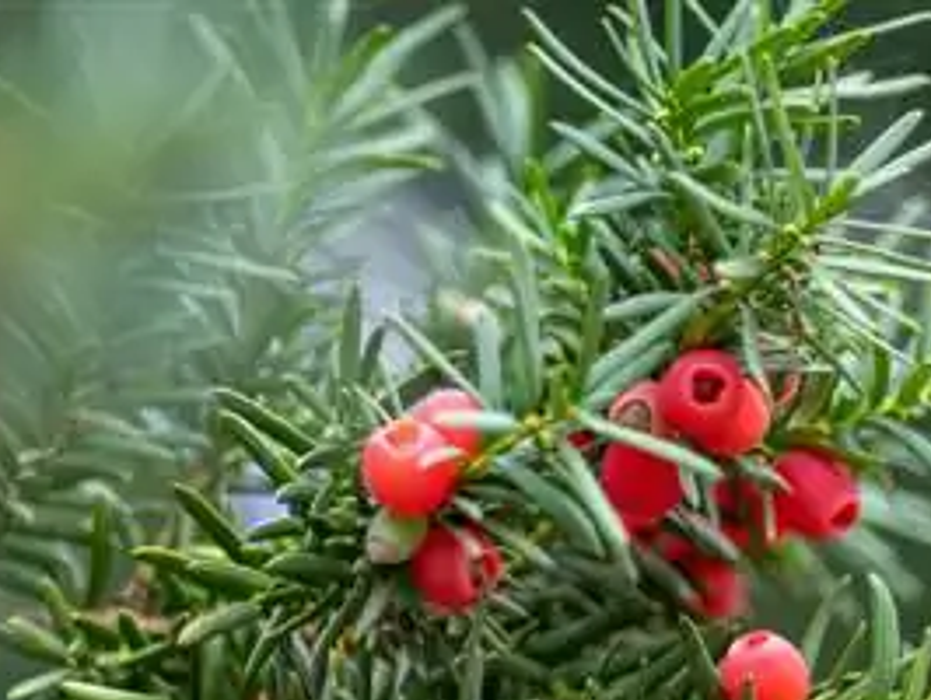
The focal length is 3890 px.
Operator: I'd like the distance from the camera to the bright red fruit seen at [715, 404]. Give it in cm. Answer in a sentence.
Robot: The estimated depth of the bright red fruit seen at [715, 404] from the camera is 38.2 cm.
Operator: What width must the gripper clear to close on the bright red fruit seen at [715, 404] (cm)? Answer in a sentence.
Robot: A grasp on the bright red fruit seen at [715, 404] requires a jaw opening of about 1.1 cm.
